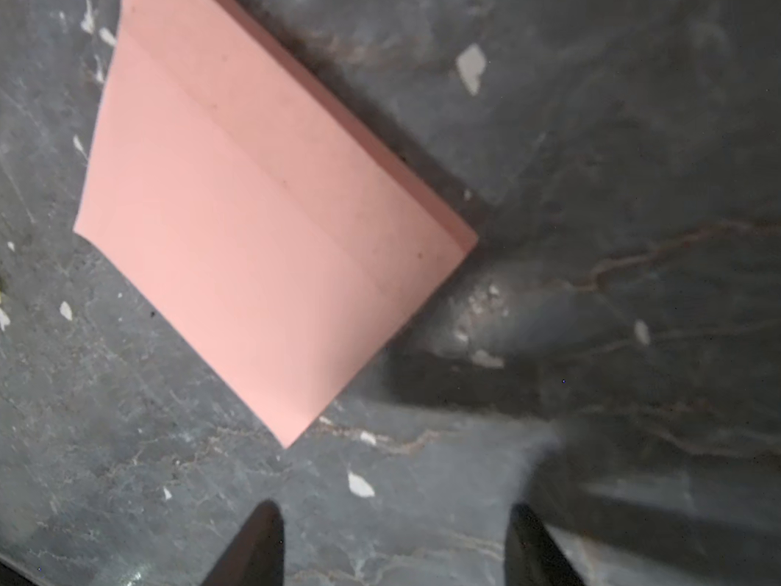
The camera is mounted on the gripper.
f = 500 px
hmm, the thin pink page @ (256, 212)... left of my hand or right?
left

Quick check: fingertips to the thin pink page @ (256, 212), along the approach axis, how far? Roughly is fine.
about 0.03 m

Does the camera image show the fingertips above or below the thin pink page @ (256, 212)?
below

